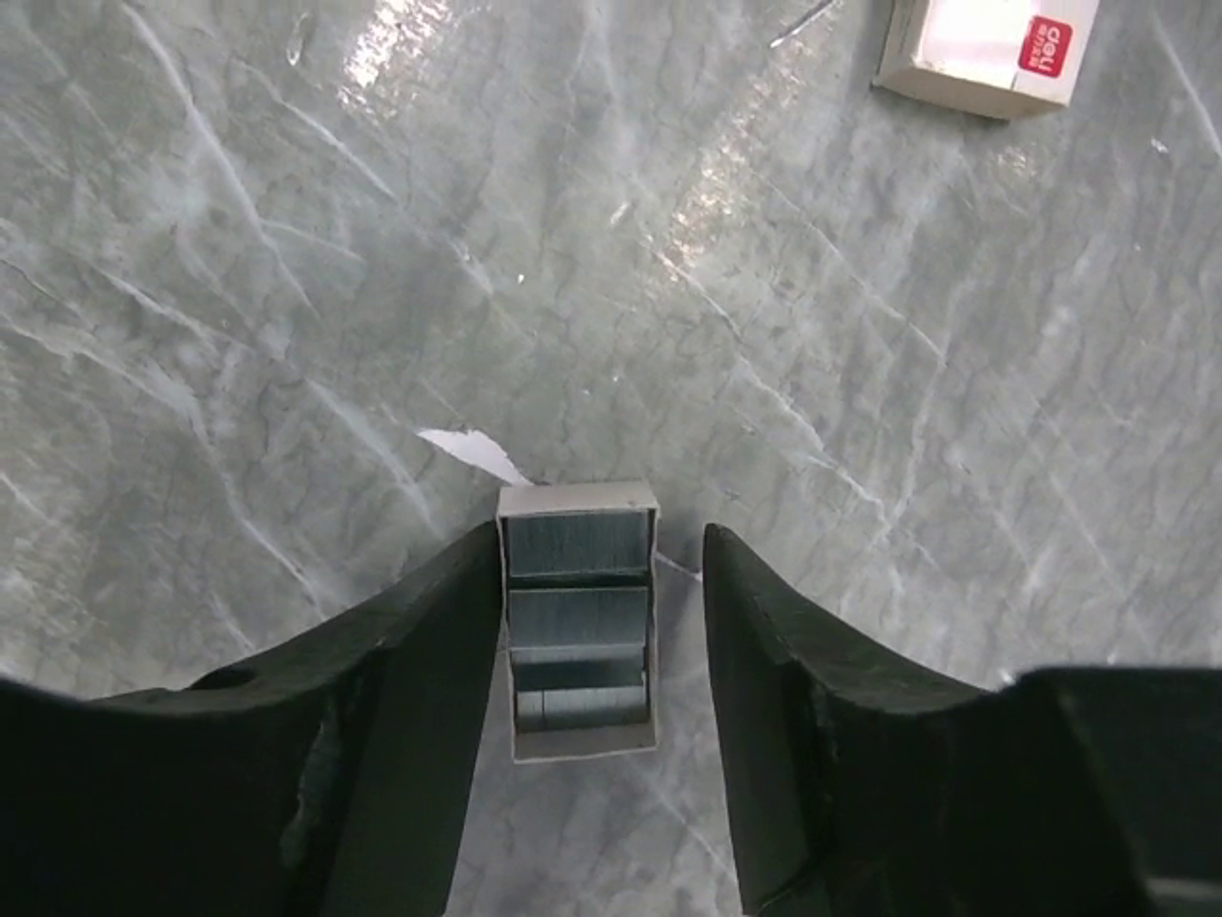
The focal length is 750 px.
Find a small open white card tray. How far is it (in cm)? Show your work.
Location: (579, 736)
Edge pixels: (576, 484), (588, 755)
Size in the image = sqrt((588 - 576)**2 + (755 - 484)**2) = 271 px
Actual size ~ 5.5 cm
Depth = focal length * actual size / size in the image = 750 * 5.5 / 271 = 15.2 cm
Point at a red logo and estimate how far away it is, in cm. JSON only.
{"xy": [1045, 46], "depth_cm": 12.7}
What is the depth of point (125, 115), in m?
0.124
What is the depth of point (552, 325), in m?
0.143
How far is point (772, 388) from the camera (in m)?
0.153
